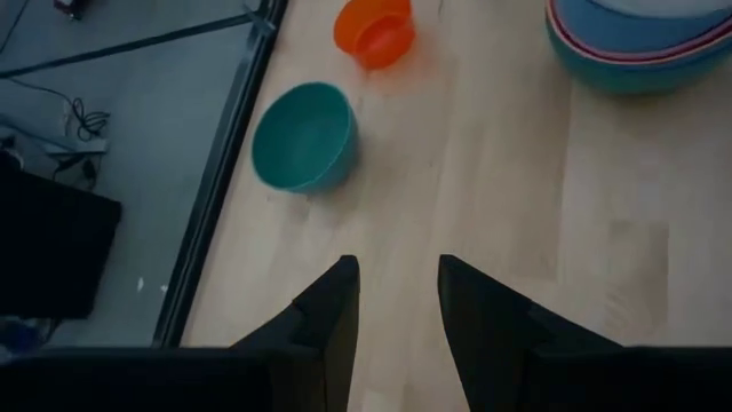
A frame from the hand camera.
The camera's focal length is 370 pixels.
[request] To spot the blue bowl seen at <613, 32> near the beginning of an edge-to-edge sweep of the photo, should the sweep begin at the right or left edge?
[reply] Right
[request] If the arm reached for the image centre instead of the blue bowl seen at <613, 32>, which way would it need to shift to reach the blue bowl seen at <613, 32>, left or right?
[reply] Right
